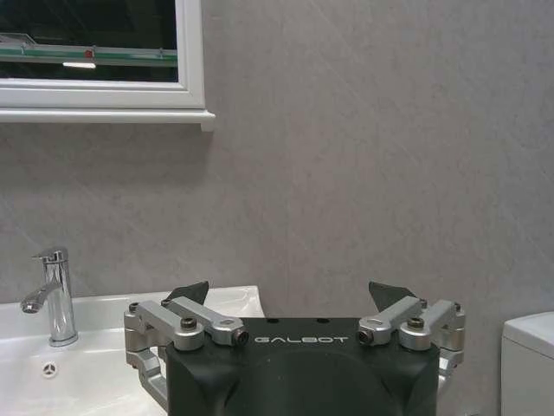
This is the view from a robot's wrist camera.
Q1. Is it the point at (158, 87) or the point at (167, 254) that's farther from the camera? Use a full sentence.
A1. Comparing how far the point at (158, 87) and the point at (167, 254) are from the camera, the farther is the point at (167, 254).

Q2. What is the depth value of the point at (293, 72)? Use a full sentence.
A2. The point at (293, 72) lies at roughly 81 centimeters from the camera.

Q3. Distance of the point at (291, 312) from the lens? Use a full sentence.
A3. The z-distance from the camera to the point at (291, 312) is 83 centimeters.

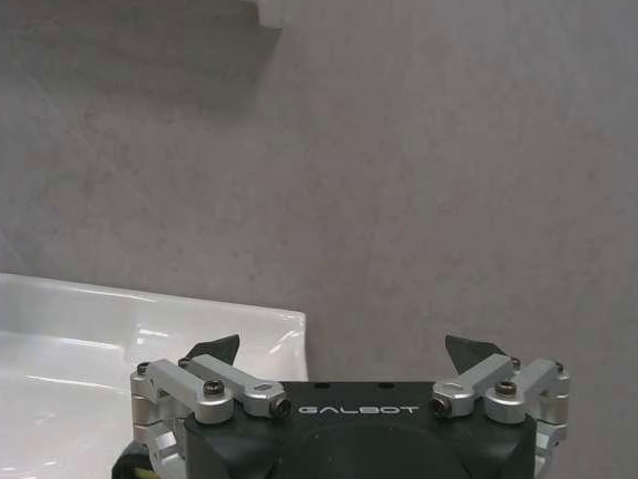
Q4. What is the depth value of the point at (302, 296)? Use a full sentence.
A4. The point at (302, 296) lies at roughly 62 centimeters from the camera.

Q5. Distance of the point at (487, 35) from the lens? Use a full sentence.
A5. The z-distance from the camera to the point at (487, 35) is 59 centimeters.

